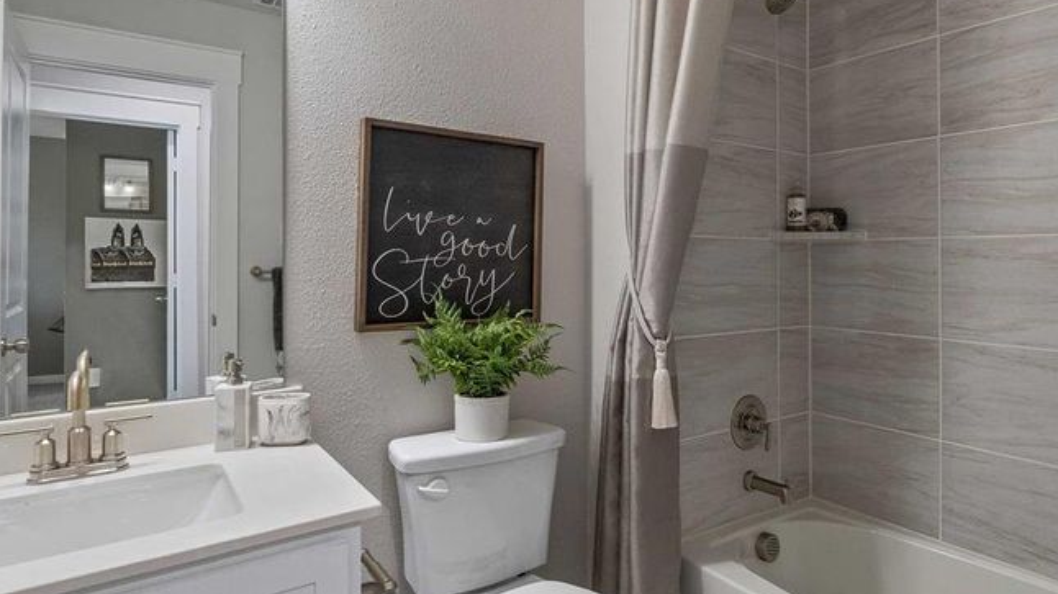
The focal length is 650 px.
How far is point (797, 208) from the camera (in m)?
2.180
